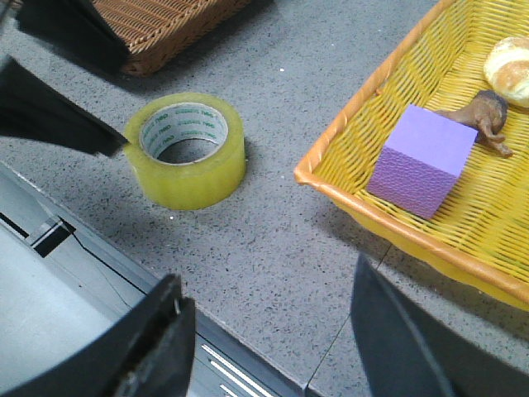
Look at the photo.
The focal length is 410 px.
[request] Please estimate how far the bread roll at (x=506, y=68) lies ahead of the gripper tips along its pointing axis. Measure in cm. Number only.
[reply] 34.5
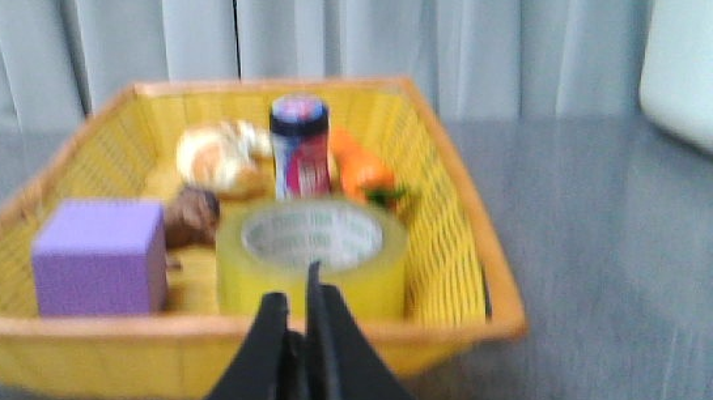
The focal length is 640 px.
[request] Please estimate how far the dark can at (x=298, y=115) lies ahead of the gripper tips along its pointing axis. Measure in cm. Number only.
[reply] 38.8
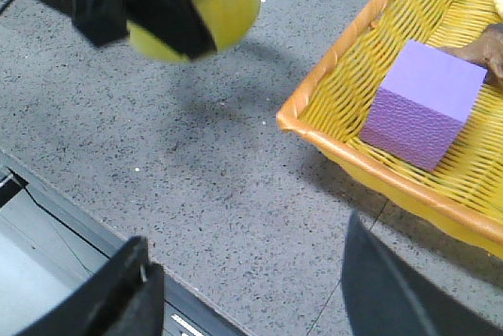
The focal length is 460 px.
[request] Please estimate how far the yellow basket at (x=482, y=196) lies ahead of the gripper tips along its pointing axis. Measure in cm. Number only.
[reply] 20.5
